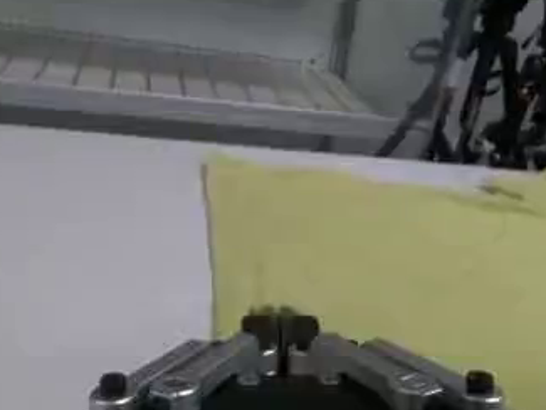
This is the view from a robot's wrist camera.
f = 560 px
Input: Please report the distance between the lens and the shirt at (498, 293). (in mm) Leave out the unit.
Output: 374
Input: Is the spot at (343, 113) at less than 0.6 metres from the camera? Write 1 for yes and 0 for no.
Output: 0
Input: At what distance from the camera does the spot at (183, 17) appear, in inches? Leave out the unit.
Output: 45.9
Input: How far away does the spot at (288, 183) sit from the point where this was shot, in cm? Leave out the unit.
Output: 47.6
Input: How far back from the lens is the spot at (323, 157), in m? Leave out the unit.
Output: 0.555
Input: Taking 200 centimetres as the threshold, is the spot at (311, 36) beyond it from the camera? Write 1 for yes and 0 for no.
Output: 0
